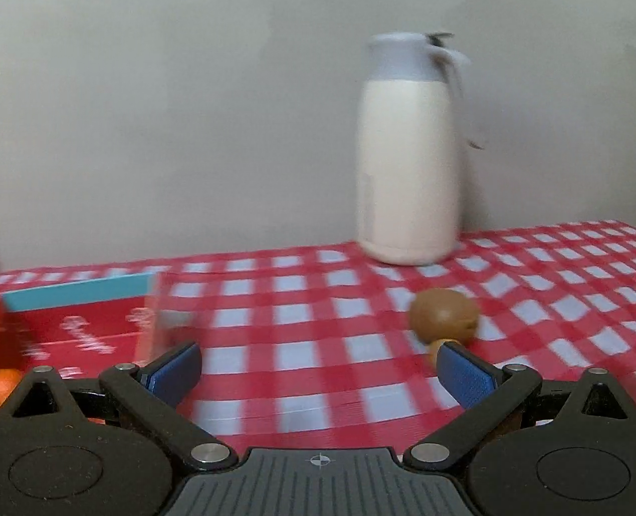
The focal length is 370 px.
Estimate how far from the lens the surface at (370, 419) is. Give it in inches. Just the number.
8.5
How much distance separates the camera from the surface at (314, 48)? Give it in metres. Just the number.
0.437
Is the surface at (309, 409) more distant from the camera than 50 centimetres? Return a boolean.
false
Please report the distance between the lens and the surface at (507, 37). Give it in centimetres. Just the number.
44.7
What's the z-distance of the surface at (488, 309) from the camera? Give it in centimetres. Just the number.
32.0
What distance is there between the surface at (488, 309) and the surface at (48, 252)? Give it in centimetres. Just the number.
61.6
